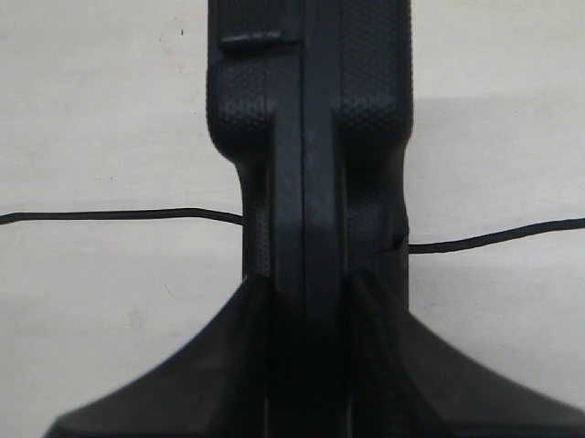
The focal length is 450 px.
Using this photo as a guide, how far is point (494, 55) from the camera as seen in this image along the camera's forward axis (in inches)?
12.63

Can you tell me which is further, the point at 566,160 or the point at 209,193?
the point at 209,193

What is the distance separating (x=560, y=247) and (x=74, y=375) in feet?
1.222

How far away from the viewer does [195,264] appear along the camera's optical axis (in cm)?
35.2

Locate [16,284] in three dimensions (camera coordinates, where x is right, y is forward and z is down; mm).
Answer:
(-233, 386, 70)

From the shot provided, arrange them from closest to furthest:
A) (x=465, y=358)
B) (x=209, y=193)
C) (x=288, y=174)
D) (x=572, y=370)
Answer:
(x=465, y=358) → (x=288, y=174) → (x=572, y=370) → (x=209, y=193)

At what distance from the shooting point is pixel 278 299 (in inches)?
4.15

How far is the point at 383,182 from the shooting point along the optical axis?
0.440 feet

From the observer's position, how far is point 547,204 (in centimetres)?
30.2

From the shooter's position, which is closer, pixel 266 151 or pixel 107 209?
pixel 266 151

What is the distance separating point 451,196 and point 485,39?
0.378 ft

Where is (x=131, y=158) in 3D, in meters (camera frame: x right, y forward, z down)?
(-0.133, 0.376, -0.036)

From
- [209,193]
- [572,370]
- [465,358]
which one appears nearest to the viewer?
[465,358]

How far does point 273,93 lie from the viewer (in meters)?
0.108

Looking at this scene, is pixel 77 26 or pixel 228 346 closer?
pixel 228 346

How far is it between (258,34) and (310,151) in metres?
0.032

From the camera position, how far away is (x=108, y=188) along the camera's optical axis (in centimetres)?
37.7

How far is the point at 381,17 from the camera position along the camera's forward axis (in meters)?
0.109

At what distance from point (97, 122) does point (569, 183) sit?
1.195 feet

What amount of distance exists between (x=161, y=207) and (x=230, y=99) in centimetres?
27.3

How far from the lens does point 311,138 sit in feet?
0.348

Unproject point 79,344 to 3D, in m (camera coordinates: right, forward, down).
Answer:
(-0.170, 0.366, 0.115)

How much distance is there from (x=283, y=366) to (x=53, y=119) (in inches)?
14.75
